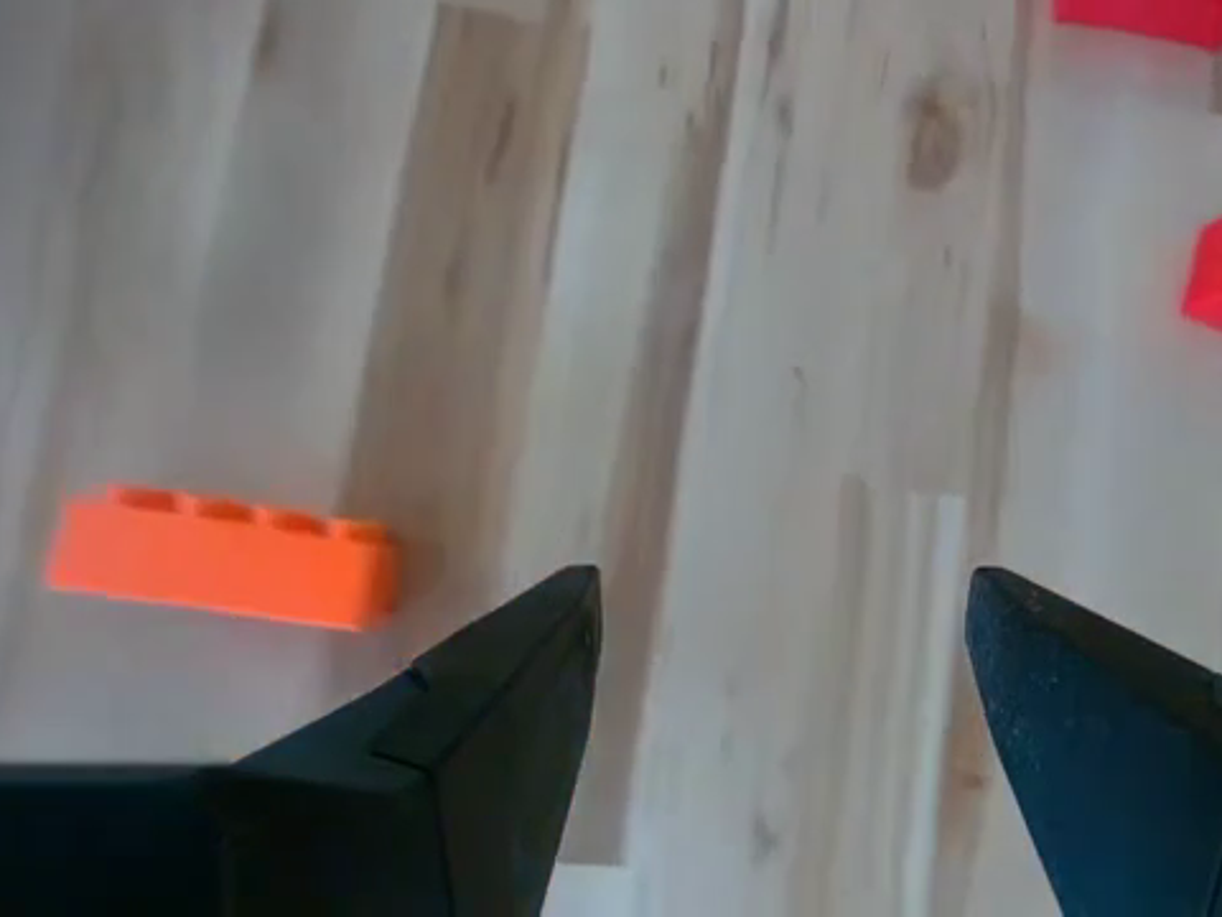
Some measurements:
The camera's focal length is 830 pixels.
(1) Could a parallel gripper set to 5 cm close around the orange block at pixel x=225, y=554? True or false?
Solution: true
